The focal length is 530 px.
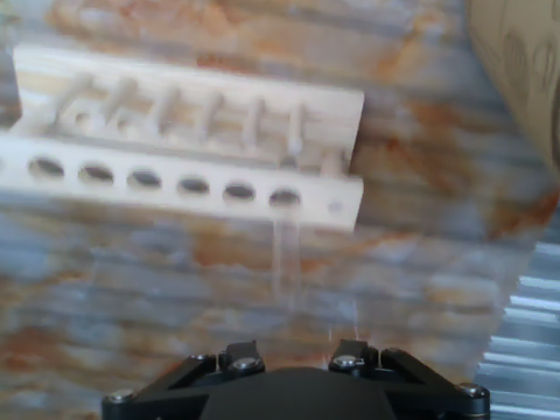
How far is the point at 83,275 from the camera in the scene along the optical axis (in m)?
0.49

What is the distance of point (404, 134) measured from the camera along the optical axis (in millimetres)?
393

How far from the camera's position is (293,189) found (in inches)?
12.92

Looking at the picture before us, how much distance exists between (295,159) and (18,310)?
0.32 metres

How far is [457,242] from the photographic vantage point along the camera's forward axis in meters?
0.45

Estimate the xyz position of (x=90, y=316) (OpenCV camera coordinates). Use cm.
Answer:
(-18.1, 10.2, 51.9)

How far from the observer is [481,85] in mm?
368

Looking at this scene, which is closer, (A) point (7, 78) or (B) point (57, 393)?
(A) point (7, 78)

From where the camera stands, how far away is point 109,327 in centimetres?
52.6

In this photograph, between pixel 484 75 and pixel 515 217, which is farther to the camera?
pixel 515 217

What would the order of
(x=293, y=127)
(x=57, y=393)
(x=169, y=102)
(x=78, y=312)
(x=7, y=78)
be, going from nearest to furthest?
(x=293, y=127), (x=169, y=102), (x=7, y=78), (x=78, y=312), (x=57, y=393)

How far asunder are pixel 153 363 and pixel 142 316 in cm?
6.7

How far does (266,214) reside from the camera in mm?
340

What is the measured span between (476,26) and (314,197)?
0.455ft

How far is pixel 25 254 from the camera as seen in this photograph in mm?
477

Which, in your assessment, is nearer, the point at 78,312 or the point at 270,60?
the point at 270,60

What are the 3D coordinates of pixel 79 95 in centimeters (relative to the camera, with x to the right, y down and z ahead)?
(-13.8, -8.0, 37.3)

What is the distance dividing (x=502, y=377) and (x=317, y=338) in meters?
0.20

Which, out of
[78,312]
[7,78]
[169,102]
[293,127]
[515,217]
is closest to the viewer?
[293,127]

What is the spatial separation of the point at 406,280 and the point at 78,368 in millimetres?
349

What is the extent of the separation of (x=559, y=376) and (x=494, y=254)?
7.59 inches

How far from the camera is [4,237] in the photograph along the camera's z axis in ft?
1.53

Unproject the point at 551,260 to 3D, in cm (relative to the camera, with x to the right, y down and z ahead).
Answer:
(24.0, 4.5, 45.8)
